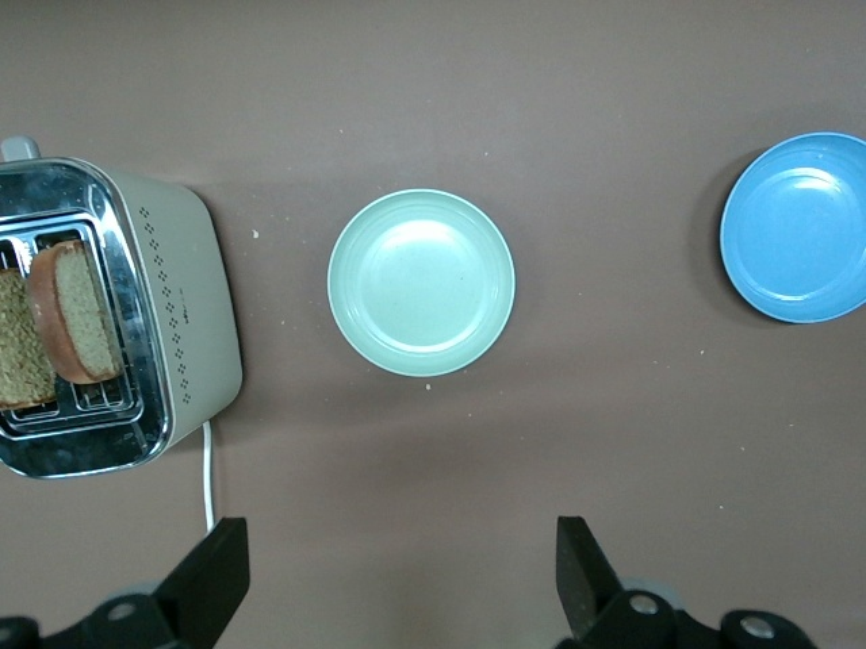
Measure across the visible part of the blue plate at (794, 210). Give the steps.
True size ≈ 19.4 cm
Edges: (793, 138), (793, 322)
Size in pixels = 322 - 138 = 184 px
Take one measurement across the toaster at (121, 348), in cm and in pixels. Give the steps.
True size ≈ 24.0 cm
Edges: (121, 171), (121, 468)
Size in pixels = 468 - 171 = 297 px
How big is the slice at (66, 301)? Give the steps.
True size ≈ 9.9 cm
Edges: (49, 247), (91, 382)
Size in pixels = √((91 - 49)² + (382 - 247)²) = 141 px
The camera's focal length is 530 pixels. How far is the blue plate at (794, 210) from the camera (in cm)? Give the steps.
Distance = focal length · true size / size in pixels = 530 · 19.4 / 184 = 55.9 cm
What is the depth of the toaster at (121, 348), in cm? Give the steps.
Distance = focal length · true size / size in pixels = 530 · 24.0 / 297 = 42.8 cm
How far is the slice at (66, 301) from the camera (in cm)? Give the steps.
Distance = focal length · true size / size in pixels = 530 · 9.9 / 141 = 37.2 cm
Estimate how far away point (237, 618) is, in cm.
63.9
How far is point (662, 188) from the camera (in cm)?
56.5
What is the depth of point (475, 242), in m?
0.562
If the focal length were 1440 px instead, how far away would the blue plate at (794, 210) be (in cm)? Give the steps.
Distance = focal length · true size / size in pixels = 1440 · 19.4 / 184 = 151.8 cm
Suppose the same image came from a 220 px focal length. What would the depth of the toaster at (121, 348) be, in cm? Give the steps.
Distance = focal length · true size / size in pixels = 220 · 24.0 / 297 = 17.8 cm
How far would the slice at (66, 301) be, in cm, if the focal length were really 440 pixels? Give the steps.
Distance = focal length · true size / size in pixels = 440 · 9.9 / 141 = 30.9 cm
